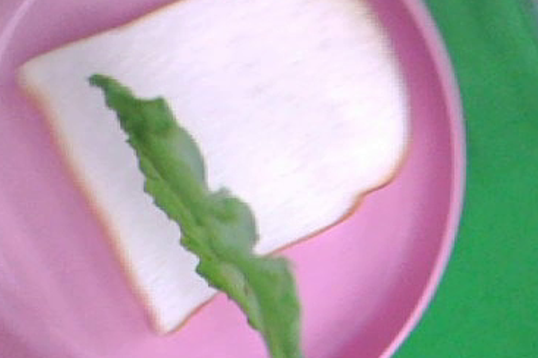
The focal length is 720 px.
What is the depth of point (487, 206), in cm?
34.6
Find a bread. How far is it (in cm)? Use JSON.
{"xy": [266, 103], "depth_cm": 27.6}
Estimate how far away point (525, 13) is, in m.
0.35
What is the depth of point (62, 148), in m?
0.28
